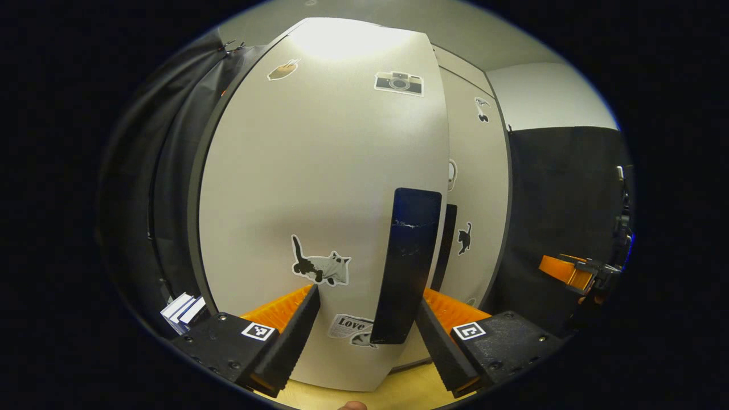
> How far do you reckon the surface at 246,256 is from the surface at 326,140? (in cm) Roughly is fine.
13 centimeters
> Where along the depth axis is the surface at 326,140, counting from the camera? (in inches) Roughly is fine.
5 inches
